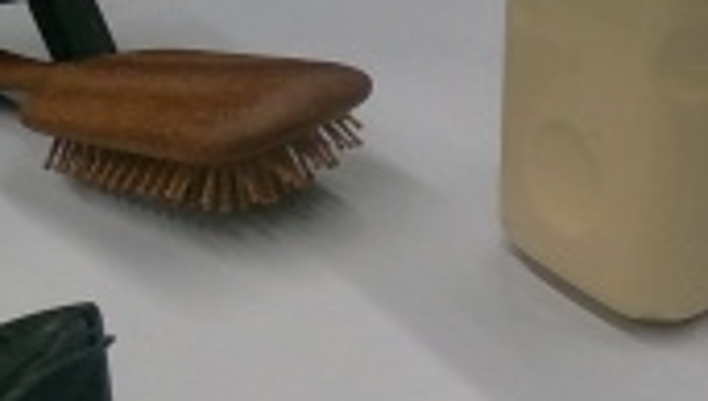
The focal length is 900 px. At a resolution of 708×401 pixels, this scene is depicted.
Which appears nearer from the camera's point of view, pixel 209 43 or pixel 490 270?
pixel 490 270

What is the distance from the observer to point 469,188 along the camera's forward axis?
1.132 feet

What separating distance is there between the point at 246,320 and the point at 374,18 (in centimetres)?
30.3

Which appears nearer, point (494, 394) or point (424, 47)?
point (494, 394)

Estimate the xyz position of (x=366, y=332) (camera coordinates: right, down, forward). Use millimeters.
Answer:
(4, 40, 267)

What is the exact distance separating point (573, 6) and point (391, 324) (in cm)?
10.5

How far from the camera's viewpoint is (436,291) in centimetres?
28.4

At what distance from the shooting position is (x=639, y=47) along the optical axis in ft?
0.72

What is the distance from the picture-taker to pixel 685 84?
0.710ft

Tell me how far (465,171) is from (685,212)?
0.442ft

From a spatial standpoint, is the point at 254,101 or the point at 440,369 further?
the point at 254,101

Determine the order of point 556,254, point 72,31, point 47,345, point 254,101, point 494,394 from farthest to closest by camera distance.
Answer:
point 72,31 > point 254,101 > point 556,254 > point 494,394 > point 47,345

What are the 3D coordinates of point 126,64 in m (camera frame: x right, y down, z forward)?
(-0.088, -0.053, 0.372)

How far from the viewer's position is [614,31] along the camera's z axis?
224 millimetres

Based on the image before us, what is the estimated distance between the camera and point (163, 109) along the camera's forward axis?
1.043 ft

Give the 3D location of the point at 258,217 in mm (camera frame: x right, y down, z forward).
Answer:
(-33, 6, 333)

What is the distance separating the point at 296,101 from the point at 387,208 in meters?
0.06

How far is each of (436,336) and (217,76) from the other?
0.426 ft

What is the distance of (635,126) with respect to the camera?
22.8 centimetres

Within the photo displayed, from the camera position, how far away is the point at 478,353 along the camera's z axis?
25.4 cm

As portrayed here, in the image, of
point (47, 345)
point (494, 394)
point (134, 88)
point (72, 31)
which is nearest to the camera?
point (47, 345)

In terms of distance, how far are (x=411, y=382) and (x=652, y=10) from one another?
11.5 cm

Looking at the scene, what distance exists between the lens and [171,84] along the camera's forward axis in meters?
0.33
